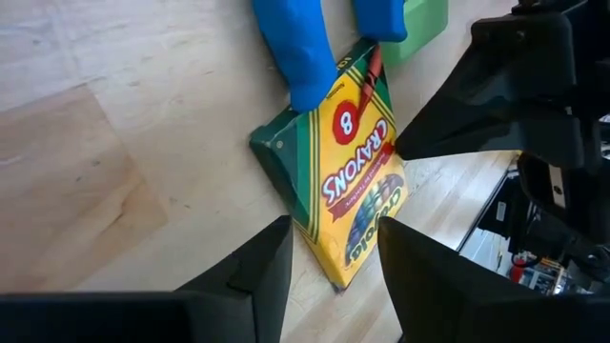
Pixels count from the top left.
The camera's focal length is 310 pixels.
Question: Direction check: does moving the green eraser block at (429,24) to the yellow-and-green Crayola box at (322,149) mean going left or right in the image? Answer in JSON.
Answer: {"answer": "left"}

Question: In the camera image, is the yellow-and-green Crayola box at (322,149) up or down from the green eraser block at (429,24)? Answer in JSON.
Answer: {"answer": "down"}

